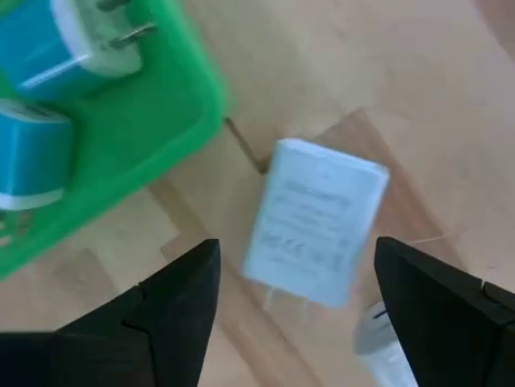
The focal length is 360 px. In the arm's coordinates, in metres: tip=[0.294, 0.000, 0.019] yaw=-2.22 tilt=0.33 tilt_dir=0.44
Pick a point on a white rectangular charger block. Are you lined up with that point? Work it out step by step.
White rectangular charger block: at (317, 222)
Where the gripper would land: (309, 253)
Offset right in the picture ≈ 0.002 m
Offset up in the picture ≈ 0.010 m
Picture right, in the arm's axes = (cos(yaw), sin(yaw)) = (cos(-2.22), sin(-2.22)) = (-0.605, -0.797)
Picture up, in the arm's axes = (-sin(yaw), cos(yaw)) = (0.797, -0.605)
Move = offset right · picture right + offset up · picture up = 0.002 · (-0.605, -0.797) + 0.010 · (0.797, -0.605) = (0.007, -0.008) m
Target = tip + move = (0.294, 0.000) + (0.007, -0.008) = (0.301, -0.008) m
Length of the move = √(0.007² + (-0.008)²) = 0.011 m
Lined up (within 0.02 m)? 0.011 < 0.02, so yes
